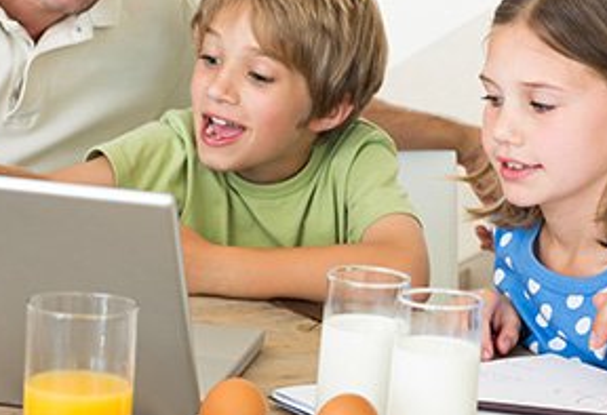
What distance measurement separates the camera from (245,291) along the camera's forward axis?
207 centimetres

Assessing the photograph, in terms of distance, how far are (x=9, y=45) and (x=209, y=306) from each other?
0.54 metres

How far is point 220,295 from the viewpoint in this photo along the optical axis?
2.09 m

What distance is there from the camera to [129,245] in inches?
54.2

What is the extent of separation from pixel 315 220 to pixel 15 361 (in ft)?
2.76

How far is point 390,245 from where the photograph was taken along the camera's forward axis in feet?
7.14

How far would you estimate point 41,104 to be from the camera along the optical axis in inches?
95.1

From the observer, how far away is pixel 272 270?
2066 mm

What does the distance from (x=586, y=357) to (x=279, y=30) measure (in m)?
0.63

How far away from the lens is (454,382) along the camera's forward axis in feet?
4.24

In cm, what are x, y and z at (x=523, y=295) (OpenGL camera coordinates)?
(25, -10, -201)

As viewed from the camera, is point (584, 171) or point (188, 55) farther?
point (188, 55)

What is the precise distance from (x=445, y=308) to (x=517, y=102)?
2.34ft

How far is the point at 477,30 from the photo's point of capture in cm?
333

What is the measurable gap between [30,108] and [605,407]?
3.53 feet

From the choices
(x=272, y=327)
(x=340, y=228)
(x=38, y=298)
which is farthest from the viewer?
(x=340, y=228)

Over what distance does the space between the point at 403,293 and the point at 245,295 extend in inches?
30.7

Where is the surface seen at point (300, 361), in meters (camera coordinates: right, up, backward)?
(0.00, -0.15, -1.78)

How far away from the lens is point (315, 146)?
2.37m

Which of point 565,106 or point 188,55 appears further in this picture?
point 188,55

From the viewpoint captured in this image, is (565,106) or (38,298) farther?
(565,106)

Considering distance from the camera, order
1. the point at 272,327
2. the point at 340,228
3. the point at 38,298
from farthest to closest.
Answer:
1. the point at 340,228
2. the point at 272,327
3. the point at 38,298

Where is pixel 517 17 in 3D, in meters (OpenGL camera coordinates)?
(0.24, 0.21, -1.99)
